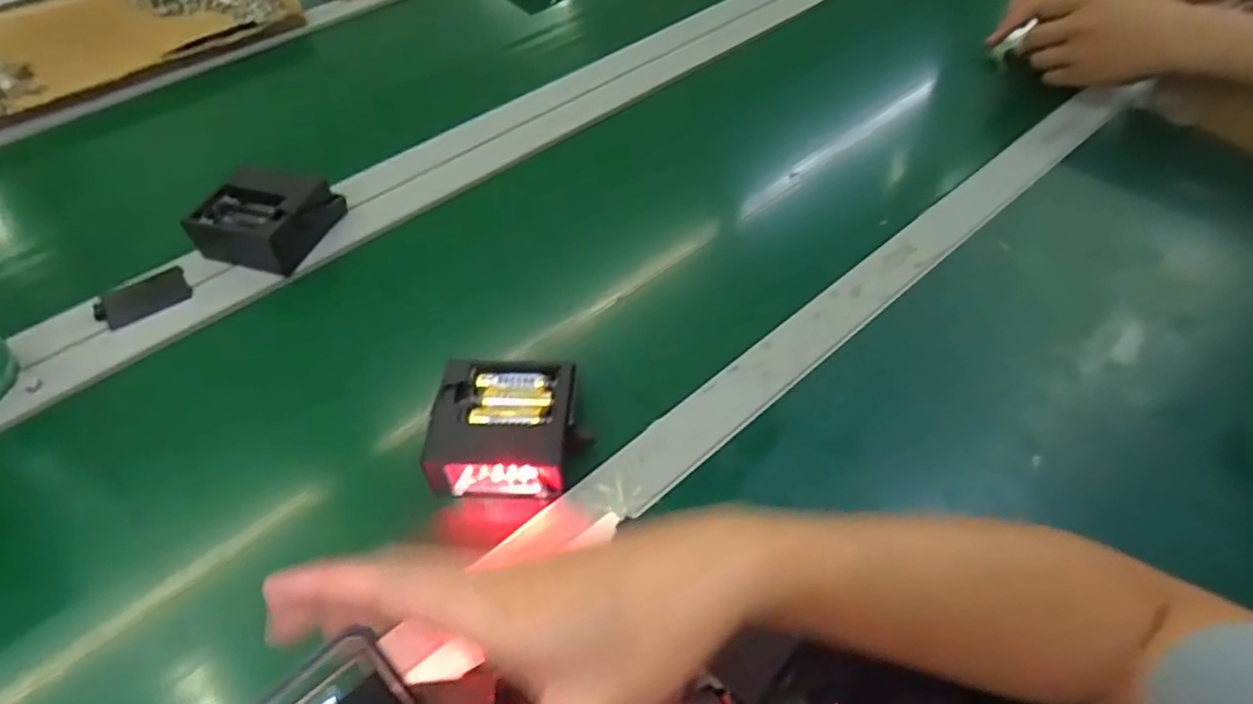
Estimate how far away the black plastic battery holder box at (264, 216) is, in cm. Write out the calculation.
Edges: (181, 221), (340, 220)
Physical span ≈ 13.3 cm
Span in the image = √((340 - 181)² + (221 - 220)²) = 159 px
Focal length ≈ 700 px
Distance from the camera = focal length · physical span / span in the image = 700 · 13.3 / 159 = 58.6 cm
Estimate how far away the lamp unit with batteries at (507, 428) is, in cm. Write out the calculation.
Edges: (426, 431), (575, 430)
Physical span ≈ 9.5 cm
Span in the image = √((575 - 426)² + (431 - 430)²) = 149 px
Distance from the camera = focal length · physical span / span in the image = 700 · 9.5 / 149 = 44.6 cm
